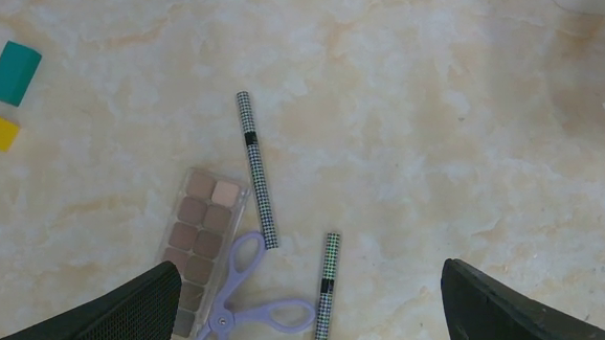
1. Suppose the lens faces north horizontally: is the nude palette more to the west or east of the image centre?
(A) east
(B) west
(B)
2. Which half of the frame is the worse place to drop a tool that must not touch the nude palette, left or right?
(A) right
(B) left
(B)
